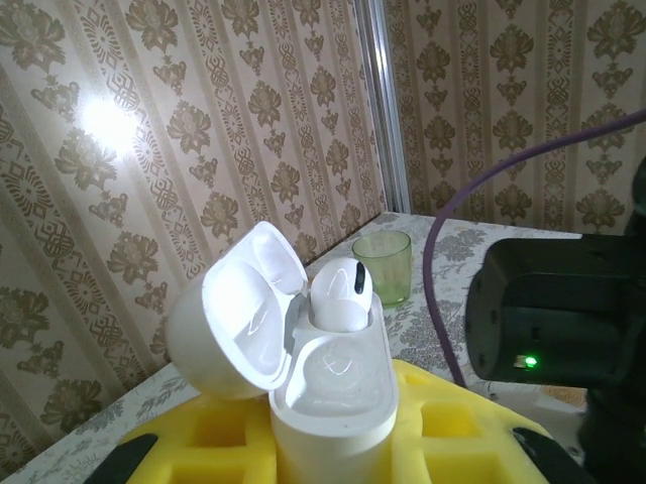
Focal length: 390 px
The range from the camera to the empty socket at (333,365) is 2.8 in.
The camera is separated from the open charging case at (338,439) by 2.2 in.
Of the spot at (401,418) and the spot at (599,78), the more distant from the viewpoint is the spot at (599,78).
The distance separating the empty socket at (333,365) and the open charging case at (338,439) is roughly 0.7 in.
